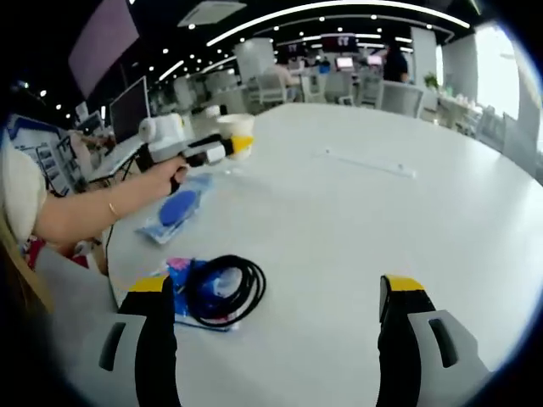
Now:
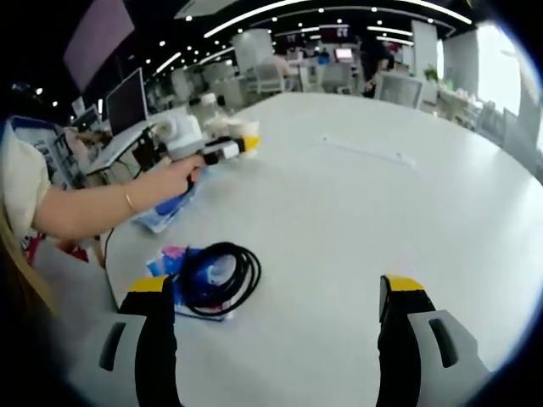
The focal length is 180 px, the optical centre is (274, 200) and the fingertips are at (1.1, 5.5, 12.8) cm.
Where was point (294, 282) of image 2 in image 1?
[298, 294]
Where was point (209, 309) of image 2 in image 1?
[215, 320]
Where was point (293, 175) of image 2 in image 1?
[296, 188]
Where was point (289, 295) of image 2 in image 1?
[293, 307]
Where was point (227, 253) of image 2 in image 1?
[233, 265]
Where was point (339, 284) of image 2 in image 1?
[341, 294]
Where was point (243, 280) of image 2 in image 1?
[249, 292]
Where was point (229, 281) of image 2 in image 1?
[235, 294]
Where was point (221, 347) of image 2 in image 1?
[225, 357]
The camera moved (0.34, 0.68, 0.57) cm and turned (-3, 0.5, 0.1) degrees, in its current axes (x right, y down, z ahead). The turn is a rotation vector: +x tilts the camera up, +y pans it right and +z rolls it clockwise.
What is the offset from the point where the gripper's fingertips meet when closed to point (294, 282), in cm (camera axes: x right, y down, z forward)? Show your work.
Same point in image 1: (298, 294)
Lens distortion: small
Without the rotation = (298, 294) rotated by (3, -0.5, -0.1) degrees = (296, 282)
Shift in x = 296 - 294 = 2 px, too small to triangulate
Depth ≈ 19.7 cm
Right of the camera ≈ 2.4 cm
Down from the camera ≈ 9.8 cm
Offset = (right, down, depth) - fingertips = (2.4, 9.8, 19.7) - (1.1, 5.5, 12.8) = (1.3, 4.3, 6.9) cm
If I closed now, would that point be between the fingertips? no
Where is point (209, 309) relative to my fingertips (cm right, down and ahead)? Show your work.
Same point in image 1: (215, 320)
Lens distortion: too large to triangulate
Depth ≈ 17.3 cm
Right of the camera ≈ -7.6 cm
Down from the camera ≈ 12.8 cm
Offset = (right, down, depth) - fingertips = (-7.6, 12.8, 17.3) - (1.1, 5.5, 12.8) = (-8.7, 7.3, 4.5) cm
If I closed now, would that point be between the fingertips? no
